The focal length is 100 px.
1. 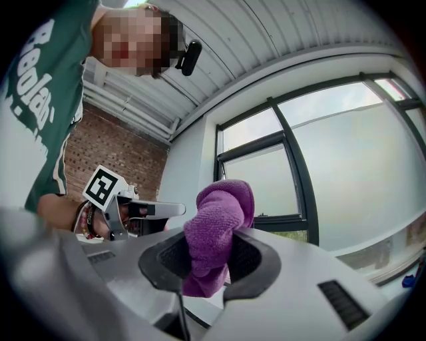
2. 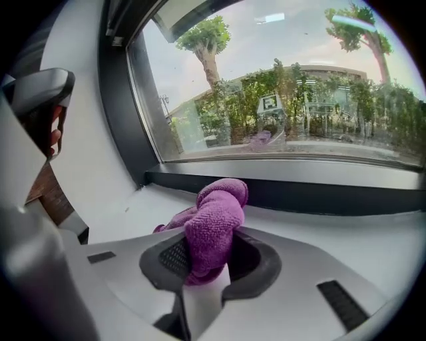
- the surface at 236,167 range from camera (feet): 0.5
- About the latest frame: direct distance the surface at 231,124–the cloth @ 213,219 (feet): 0.6
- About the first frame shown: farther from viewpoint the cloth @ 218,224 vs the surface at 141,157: surface at 141,157
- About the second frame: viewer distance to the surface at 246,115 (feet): 0.6
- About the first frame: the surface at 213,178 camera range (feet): 4.1
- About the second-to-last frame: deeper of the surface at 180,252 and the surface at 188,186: surface at 188,186
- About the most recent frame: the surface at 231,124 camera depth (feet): 0.7
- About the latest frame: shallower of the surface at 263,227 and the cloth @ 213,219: cloth @ 213,219
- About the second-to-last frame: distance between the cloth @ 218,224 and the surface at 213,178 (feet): 3.9
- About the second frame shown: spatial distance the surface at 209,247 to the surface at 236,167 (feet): 0.4
